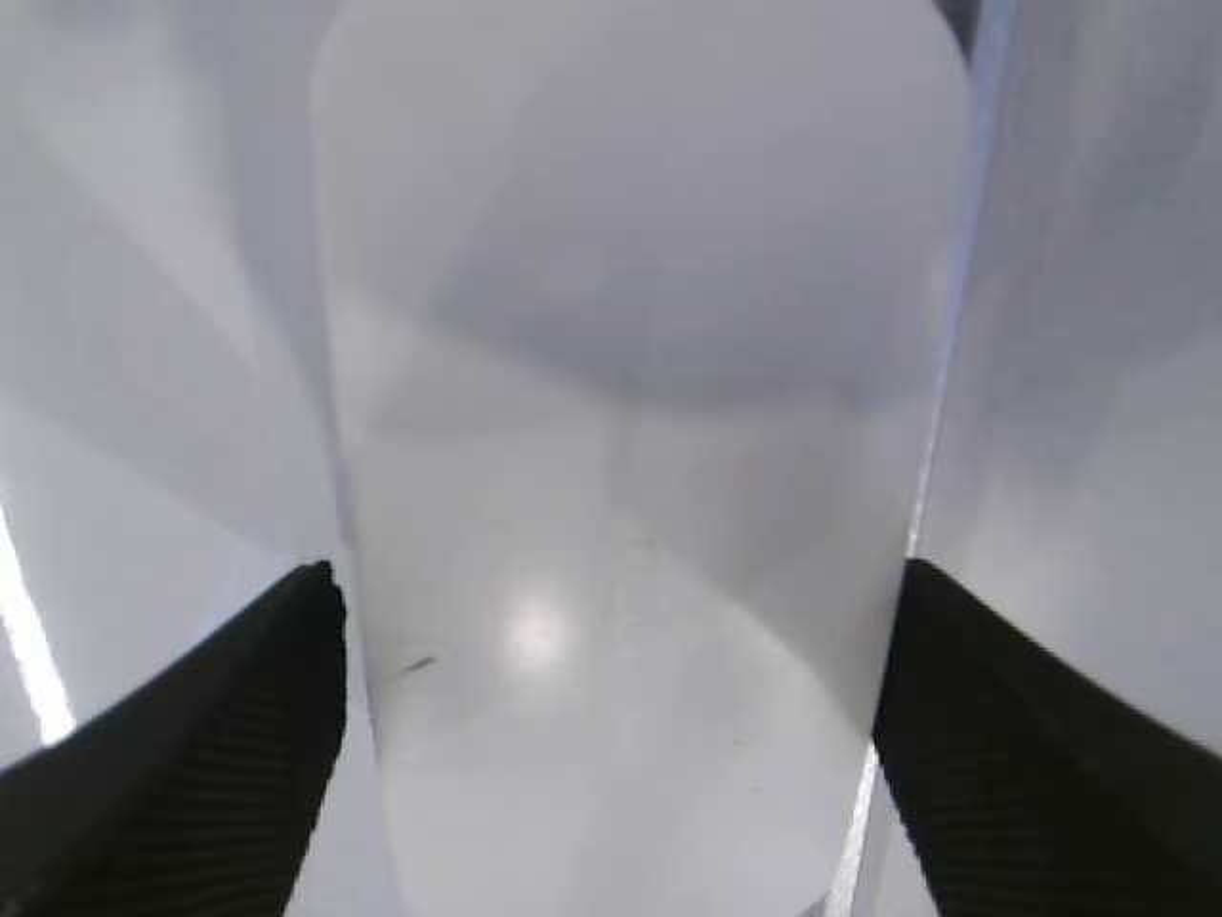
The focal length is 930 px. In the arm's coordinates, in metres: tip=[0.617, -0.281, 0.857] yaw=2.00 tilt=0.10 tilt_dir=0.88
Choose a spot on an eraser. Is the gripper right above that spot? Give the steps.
Eraser: at (631, 480)
Spot straight below the gripper: (606, 620)
Offset right in the image ≈ 0.003 m
Offset up in the image ≈ 0.025 m
Image right, in the arm's axes = (cos(yaw), sin(yaw)) = (cos(2.00), sin(2.00)) = (-0.416, 0.909)
Image up, in the arm's axes = (-sin(yaw), cos(yaw)) = (-0.909, -0.416)
Move = offset right * image right + offset up * image up = 0.003 * (-0.416, 0.909) + 0.025 * (-0.909, -0.416) = (-0.024, -0.008) m
New position = tip + move = (0.617, -0.281) + (-0.024, -0.008) = (0.593, -0.289) m
Length of the move = sqrt((-0.024)^2 + (-0.008)^2) = 0.025 m
Lined up (within 0.02 m)? 0.025 >= 0.02, so no
